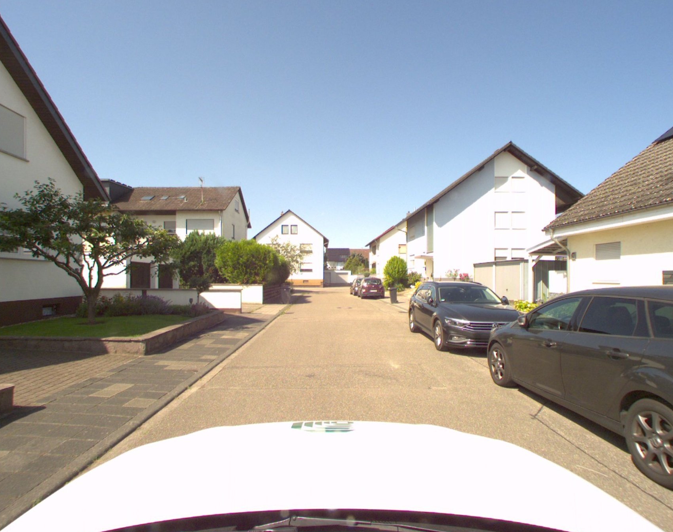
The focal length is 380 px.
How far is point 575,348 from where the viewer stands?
157 inches

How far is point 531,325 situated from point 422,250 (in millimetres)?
30640

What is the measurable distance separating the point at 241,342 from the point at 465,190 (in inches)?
996

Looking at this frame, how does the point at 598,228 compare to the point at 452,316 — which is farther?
the point at 598,228

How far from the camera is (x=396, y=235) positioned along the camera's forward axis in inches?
2267

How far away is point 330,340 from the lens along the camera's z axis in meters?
9.31

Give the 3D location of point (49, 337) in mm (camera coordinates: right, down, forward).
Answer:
(-5772, 1420, 7353)

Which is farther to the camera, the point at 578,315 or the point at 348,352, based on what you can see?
the point at 348,352

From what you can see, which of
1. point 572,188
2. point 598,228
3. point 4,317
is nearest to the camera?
point 4,317

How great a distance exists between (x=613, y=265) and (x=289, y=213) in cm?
4791

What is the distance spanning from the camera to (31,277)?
1065 cm

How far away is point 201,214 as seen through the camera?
3287 centimetres

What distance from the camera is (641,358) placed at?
3241 millimetres

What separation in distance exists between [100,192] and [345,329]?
10049 mm

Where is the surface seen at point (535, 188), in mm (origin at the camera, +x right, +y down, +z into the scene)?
(15089, -5844, 30298)

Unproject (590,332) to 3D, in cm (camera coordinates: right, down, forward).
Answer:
(246, 64, 386)

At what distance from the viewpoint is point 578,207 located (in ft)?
46.8

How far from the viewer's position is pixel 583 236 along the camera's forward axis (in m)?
13.8

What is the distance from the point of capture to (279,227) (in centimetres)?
5698

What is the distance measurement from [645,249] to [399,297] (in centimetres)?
1874

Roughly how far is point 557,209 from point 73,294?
3498cm

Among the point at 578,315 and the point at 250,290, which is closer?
the point at 578,315

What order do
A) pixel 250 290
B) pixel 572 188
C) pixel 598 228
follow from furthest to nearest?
pixel 572 188 → pixel 250 290 → pixel 598 228
